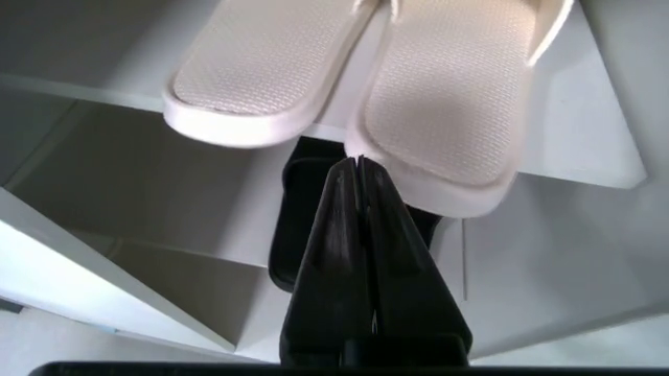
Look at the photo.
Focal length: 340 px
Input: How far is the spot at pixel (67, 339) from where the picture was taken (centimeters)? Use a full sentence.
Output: From the viewpoint of this photo, the spot at pixel (67, 339) is 64.3 cm away.
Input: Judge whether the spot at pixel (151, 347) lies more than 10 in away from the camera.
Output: yes
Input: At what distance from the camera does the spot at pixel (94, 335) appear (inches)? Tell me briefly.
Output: The spot at pixel (94, 335) sits 25.3 in from the camera.
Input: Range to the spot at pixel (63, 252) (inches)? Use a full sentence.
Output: The z-distance from the camera to the spot at pixel (63, 252) is 10.8 in.
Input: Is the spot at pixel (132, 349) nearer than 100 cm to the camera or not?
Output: yes
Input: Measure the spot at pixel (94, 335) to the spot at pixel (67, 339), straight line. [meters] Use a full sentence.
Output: In the real scene, the spot at pixel (94, 335) and the spot at pixel (67, 339) are separated by 0.052 m, point to point.
